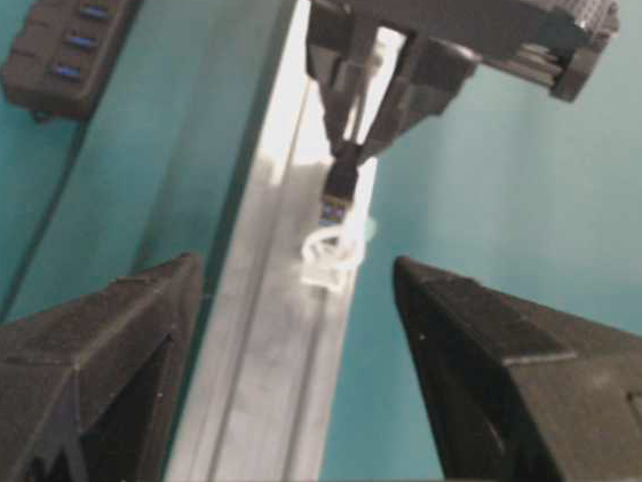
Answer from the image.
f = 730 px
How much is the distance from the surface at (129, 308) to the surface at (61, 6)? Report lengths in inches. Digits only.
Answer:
13.0
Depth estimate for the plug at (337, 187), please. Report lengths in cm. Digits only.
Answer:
30.8
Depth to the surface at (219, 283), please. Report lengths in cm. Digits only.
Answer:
33.0
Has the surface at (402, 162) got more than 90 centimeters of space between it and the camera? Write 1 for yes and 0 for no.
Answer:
0
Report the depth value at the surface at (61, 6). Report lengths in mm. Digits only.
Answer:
389
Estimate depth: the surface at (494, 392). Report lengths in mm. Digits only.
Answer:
89
